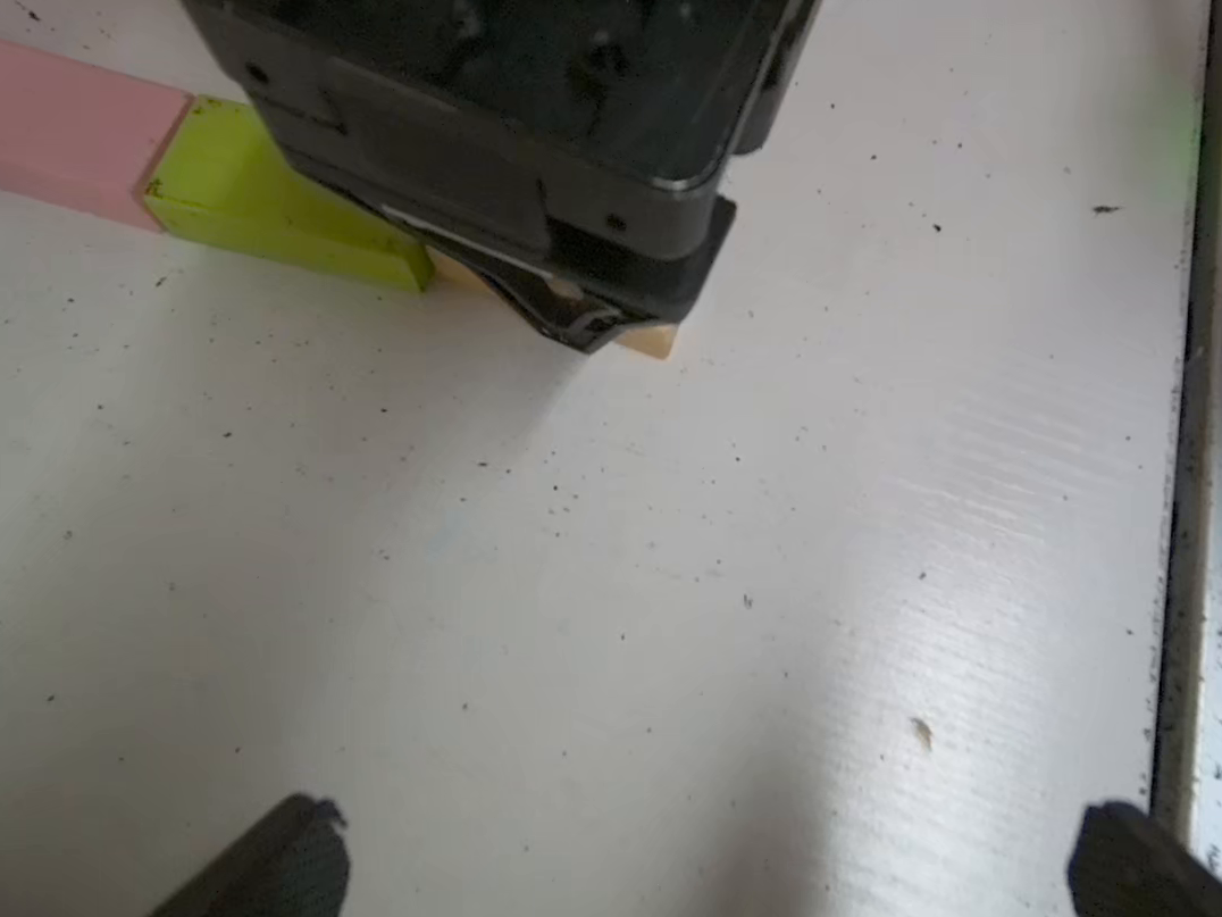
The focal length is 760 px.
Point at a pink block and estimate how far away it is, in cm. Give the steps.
Pixel: (31, 122)
Edges: (13, 191), (51, 54)
Size in pixels = sqrt((51 - 13)^2 + (191 - 54)^2) = 142 px
Real size ≈ 3.1 cm
Distance = focal length * real size / size in pixels = 760 * 3.1 / 142 = 16.6 cm
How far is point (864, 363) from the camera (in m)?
0.19
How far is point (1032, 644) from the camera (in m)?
0.17
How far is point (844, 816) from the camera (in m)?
0.15
